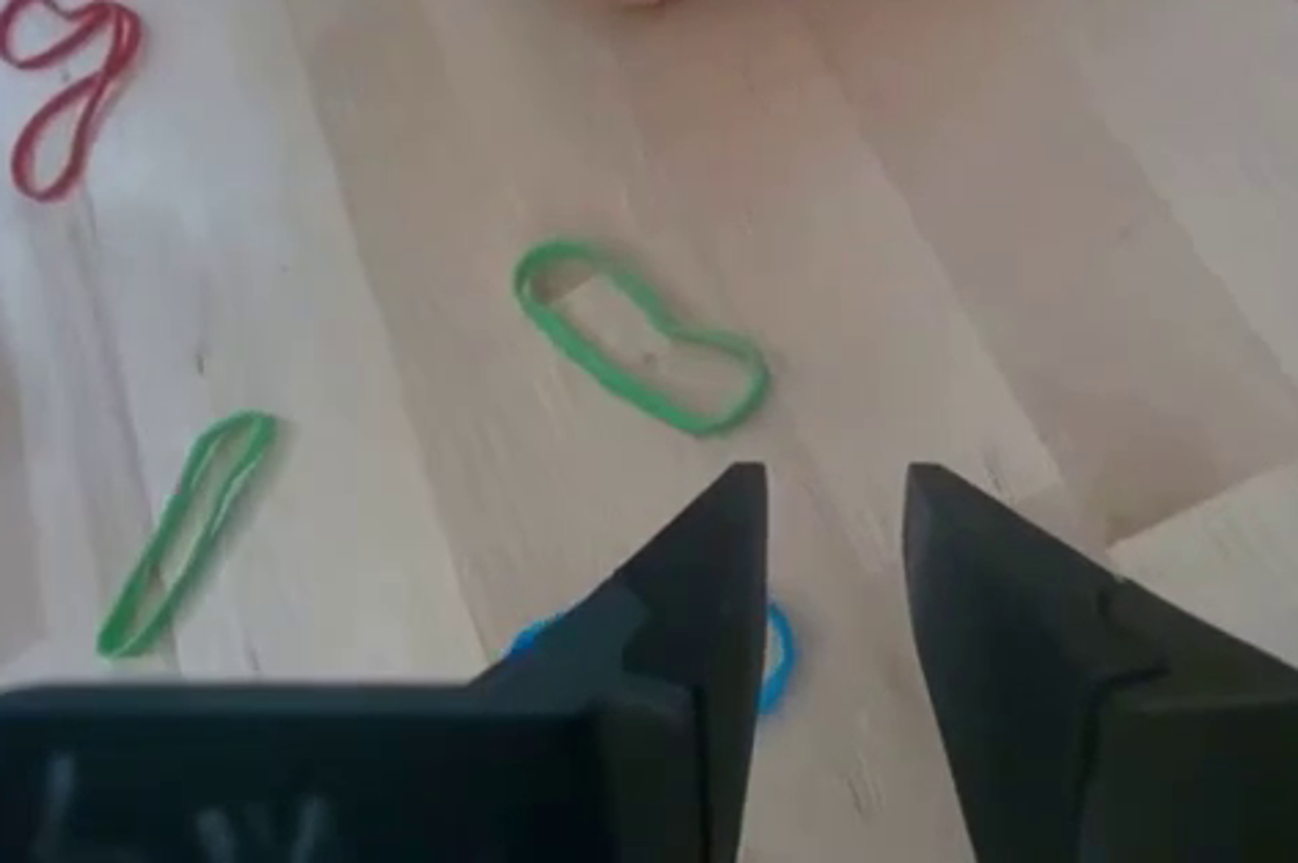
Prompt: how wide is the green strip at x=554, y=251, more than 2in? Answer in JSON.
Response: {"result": false}

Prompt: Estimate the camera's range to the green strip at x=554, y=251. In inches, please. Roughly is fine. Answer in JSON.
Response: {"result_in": 9}

